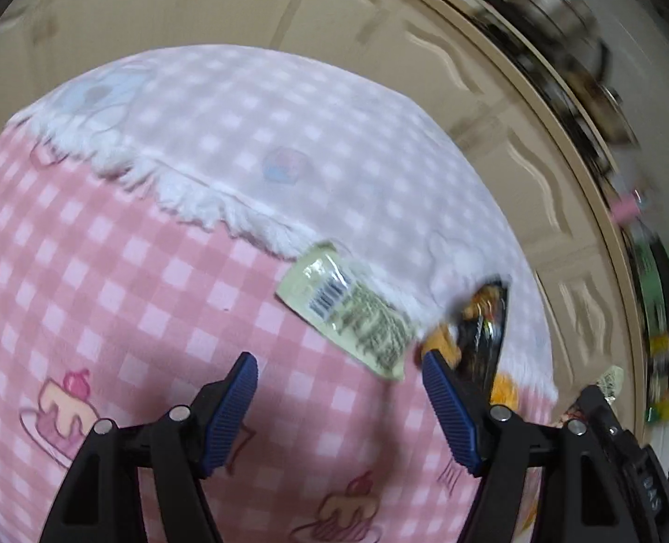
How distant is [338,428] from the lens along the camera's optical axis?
12.5cm

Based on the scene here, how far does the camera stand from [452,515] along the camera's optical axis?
0.131 m

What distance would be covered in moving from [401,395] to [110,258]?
0.164 meters

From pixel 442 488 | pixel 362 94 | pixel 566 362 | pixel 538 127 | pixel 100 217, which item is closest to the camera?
pixel 100 217

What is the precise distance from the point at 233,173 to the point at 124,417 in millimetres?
131

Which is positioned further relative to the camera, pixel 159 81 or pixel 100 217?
pixel 159 81

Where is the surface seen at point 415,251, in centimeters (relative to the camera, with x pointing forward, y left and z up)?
(18.0, -5.2, 1.3)

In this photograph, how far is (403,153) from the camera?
210 mm

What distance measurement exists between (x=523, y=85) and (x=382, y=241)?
0.613m

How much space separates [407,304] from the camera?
6.30 inches

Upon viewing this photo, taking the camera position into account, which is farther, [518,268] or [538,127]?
[538,127]

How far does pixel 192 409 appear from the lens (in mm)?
73

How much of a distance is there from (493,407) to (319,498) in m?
0.096

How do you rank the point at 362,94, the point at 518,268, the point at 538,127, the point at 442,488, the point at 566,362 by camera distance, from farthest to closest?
the point at 566,362
the point at 538,127
the point at 518,268
the point at 362,94
the point at 442,488

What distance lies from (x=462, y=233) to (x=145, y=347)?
0.729 ft

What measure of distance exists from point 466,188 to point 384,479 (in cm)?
24.1

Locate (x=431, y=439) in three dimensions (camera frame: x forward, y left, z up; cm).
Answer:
(14.4, -5.8, -10.0)

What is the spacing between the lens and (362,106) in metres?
0.209

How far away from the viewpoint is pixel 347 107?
0.658 feet

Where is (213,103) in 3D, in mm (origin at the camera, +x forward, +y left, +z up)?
(149, 78, 108)

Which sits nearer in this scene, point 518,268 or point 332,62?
point 518,268

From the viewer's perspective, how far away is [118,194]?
110 mm

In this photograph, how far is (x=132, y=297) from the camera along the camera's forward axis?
103 mm
